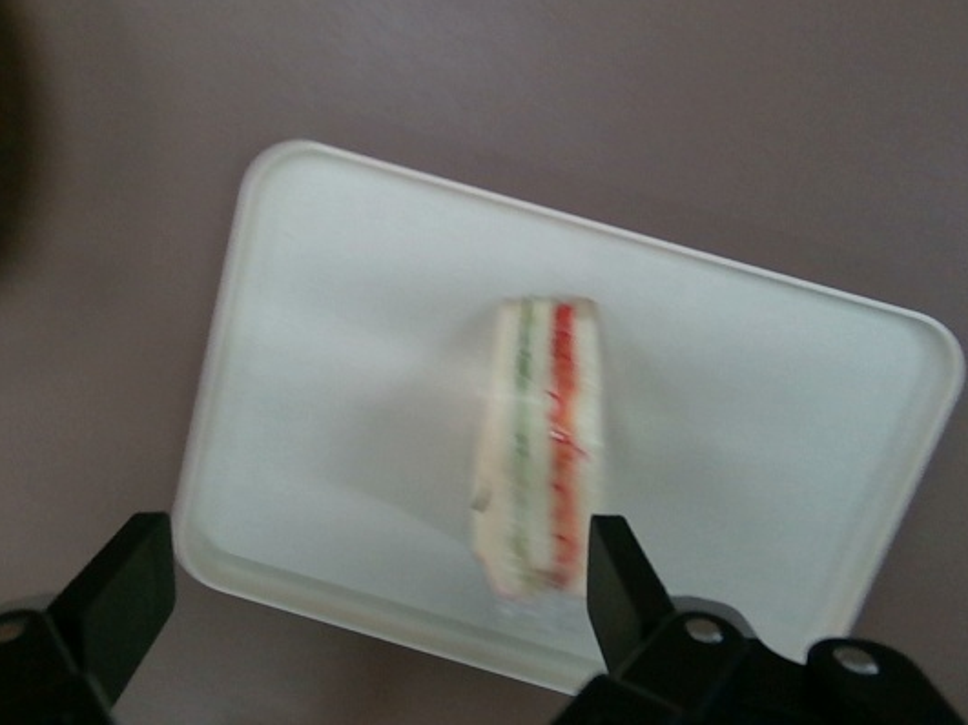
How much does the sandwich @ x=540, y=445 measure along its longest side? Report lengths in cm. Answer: 14.6 centimeters.
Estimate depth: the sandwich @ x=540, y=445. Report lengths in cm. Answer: 34.5 centimeters.
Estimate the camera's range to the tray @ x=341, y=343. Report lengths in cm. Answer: 38.7 centimeters.
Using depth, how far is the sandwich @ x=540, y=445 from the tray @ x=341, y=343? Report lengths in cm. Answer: 12.0 centimeters.
